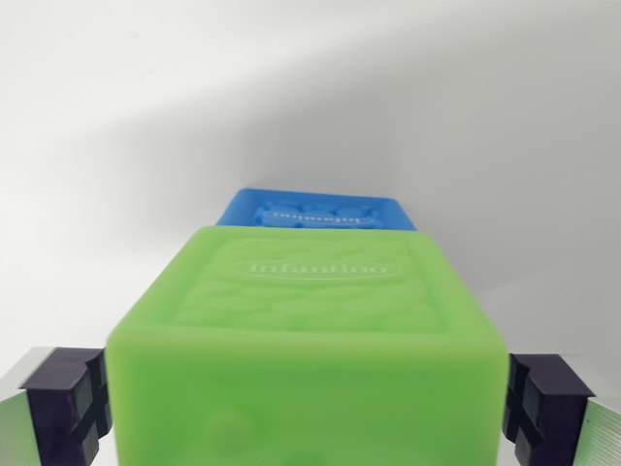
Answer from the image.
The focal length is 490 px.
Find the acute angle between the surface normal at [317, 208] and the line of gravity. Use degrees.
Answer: 86
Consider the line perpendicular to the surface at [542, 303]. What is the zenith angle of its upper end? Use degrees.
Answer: 0
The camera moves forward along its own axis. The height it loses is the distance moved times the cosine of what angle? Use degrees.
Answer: 16
